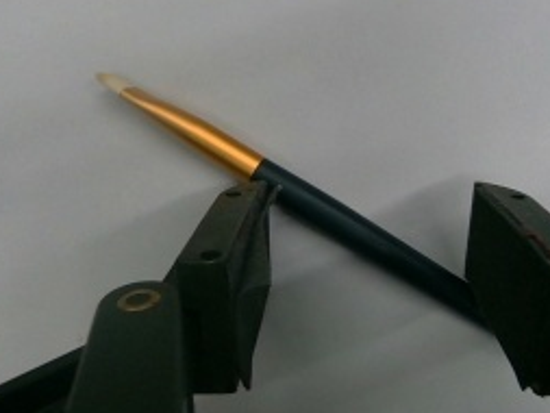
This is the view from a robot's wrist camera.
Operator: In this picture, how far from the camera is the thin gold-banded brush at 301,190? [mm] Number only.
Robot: 106
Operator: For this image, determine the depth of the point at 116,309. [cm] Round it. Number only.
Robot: 6
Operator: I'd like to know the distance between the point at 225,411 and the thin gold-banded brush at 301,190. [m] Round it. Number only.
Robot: 0.05
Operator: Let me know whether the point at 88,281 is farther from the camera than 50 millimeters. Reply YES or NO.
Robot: YES.
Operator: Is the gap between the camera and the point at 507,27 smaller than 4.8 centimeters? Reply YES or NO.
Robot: NO.
